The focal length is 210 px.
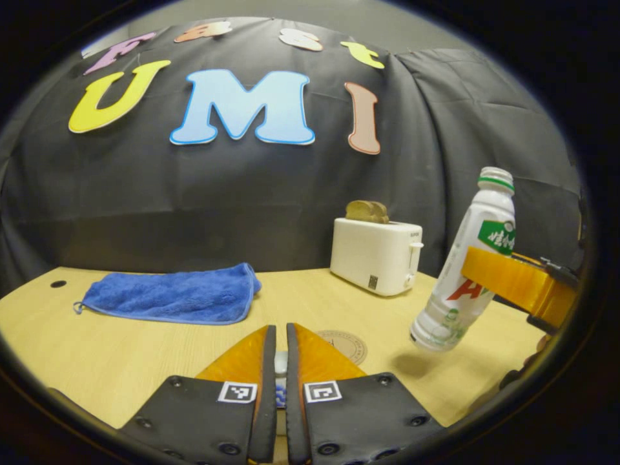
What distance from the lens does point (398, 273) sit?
41.8cm

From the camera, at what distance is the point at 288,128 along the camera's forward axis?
1.683 ft

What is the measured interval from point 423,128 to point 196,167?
2.777 ft

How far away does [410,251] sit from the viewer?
1.366 feet

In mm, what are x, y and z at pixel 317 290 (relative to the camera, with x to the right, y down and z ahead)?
(21, 157, 468)

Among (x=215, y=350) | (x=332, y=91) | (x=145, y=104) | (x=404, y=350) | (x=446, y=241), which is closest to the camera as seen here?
(x=215, y=350)

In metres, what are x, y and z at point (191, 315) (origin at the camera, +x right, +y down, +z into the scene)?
(-0.200, 0.166, 0.284)

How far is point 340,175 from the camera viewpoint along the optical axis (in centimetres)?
60.0

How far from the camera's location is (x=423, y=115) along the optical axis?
24.56 inches

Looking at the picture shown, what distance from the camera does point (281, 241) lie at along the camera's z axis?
55.8cm

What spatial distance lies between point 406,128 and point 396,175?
0.24 metres

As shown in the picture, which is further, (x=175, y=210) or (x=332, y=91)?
(x=332, y=91)

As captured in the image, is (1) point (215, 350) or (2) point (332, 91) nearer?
(1) point (215, 350)

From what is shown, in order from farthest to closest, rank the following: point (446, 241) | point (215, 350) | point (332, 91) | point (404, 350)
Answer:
point (446, 241), point (332, 91), point (404, 350), point (215, 350)

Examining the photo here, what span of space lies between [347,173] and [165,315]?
62.8 centimetres

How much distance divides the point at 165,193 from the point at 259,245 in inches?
11.97

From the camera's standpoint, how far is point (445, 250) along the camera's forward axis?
671mm

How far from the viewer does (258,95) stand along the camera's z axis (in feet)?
1.54

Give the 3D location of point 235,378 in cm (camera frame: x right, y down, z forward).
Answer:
(-2.9, 7.2, 6.2)

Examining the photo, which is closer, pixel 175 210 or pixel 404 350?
pixel 404 350

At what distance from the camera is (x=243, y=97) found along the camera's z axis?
45.5cm

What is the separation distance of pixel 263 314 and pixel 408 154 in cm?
78.3
